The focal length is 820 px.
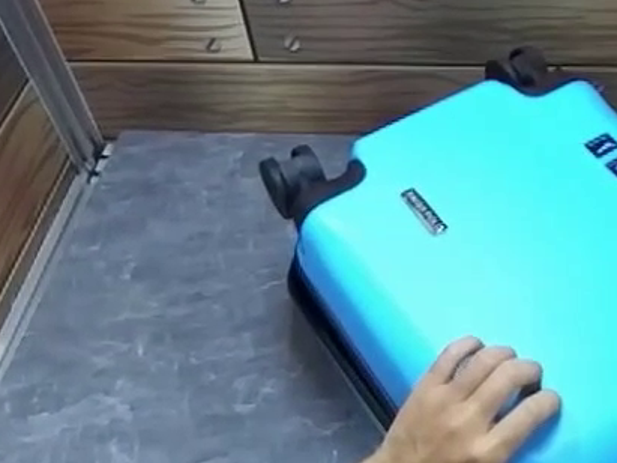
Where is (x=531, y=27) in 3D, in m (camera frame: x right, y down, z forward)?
(0.243, -0.224, 0.865)

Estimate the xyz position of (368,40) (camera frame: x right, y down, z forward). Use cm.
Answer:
(6.9, -21.7, 92.4)

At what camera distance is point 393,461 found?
0.537 metres

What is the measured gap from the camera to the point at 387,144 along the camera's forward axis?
699 mm

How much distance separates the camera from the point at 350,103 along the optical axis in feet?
3.319

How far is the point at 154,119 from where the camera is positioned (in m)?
1.085

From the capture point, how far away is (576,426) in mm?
524

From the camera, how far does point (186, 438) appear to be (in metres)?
0.800

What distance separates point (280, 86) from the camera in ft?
3.309

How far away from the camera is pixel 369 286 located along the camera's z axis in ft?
2.060

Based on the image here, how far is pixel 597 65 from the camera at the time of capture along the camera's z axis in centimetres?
88.9

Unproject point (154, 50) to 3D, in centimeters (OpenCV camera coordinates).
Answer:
(-17.5, -21.2, 99.2)
